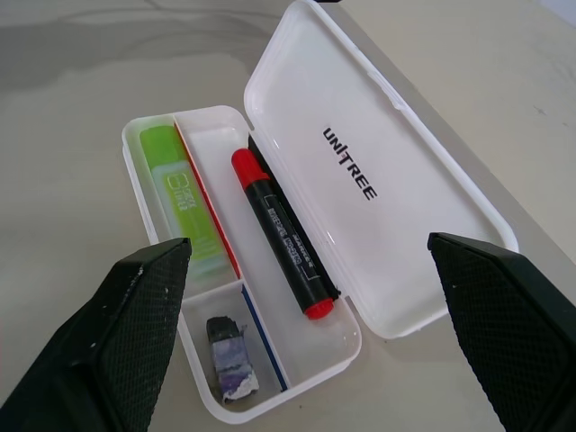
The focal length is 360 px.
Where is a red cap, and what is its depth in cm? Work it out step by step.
Pixel: (248, 171)
Endpoints: (236, 172), (258, 162)
Span in the image = sqrt((258 - 236)^2 + (172 - 162)^2) = 24 px
Actual span: about 1.7 cm
Depth = focal length * actual span / span in the image = 360 * 1.7 / 24 = 25.5 cm
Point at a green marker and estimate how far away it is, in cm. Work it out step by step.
Pixel: (186, 211)
Endpoints: (163, 210), (202, 194)
Span in the image = sqrt((202 - 163)^2 + (210 - 194)^2) = 42 px
Actual span: about 2.7 cm
Depth = focal length * actual span / span in the image = 360 * 2.7 / 42 = 23.1 cm
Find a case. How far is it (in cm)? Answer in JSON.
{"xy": [369, 182], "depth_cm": 22.1}
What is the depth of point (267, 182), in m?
0.247
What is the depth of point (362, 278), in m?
0.228
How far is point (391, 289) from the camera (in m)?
0.215
